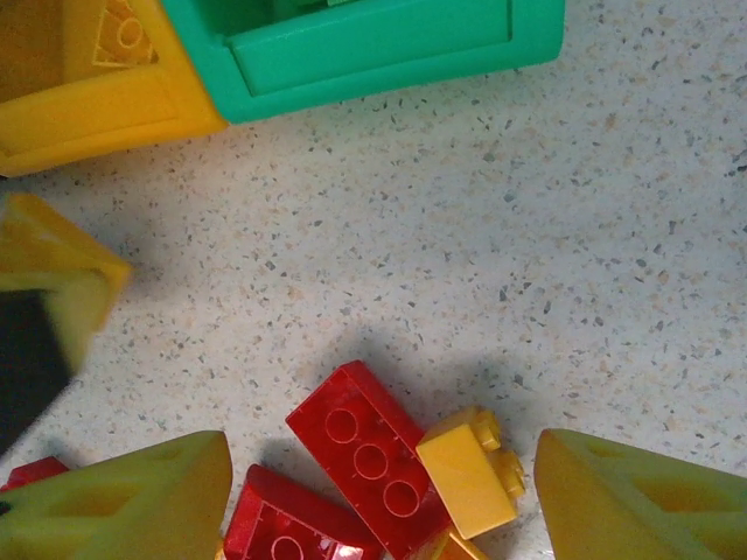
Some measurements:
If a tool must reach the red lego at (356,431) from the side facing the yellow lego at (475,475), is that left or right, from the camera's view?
right
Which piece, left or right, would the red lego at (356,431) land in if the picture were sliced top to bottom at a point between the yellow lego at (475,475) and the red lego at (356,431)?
left
